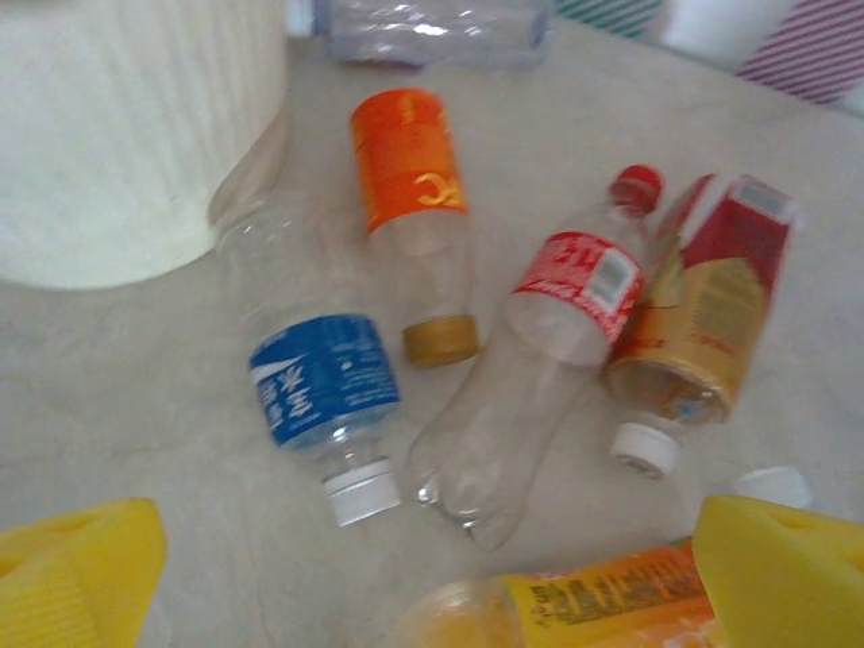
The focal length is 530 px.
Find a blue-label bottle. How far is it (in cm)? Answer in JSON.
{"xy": [324, 385], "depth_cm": 22.7}
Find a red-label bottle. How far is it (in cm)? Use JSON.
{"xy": [574, 290], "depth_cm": 26.4}
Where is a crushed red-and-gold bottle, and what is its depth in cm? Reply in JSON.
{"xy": [702, 311], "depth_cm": 27.1}
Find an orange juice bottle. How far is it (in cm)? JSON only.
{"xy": [608, 608], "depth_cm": 22.0}
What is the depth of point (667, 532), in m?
0.29
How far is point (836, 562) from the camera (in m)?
0.07
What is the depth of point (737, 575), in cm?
8.2
